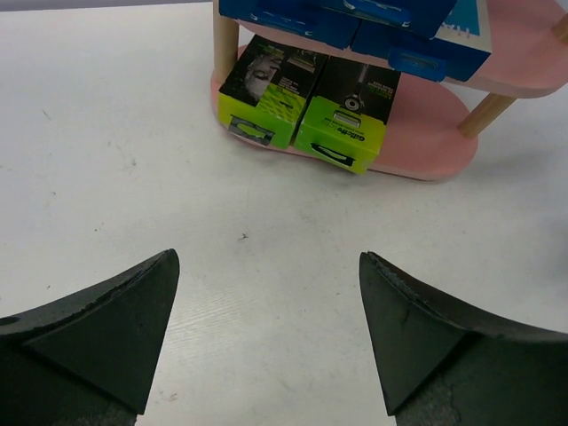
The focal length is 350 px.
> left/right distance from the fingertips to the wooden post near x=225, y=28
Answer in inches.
2.5 in to the left
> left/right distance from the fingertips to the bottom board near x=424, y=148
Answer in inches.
7.9 in to the right
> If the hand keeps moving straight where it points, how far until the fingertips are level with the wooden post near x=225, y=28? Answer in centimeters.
About 32.9 cm
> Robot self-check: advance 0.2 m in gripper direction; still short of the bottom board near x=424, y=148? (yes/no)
Yes
